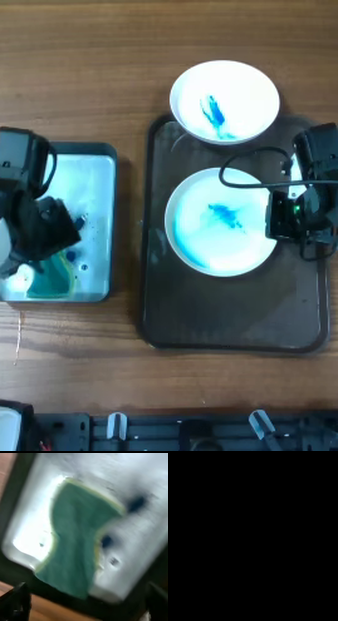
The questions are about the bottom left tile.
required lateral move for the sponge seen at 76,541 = Left.
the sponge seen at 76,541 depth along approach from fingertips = 2.6 inches.
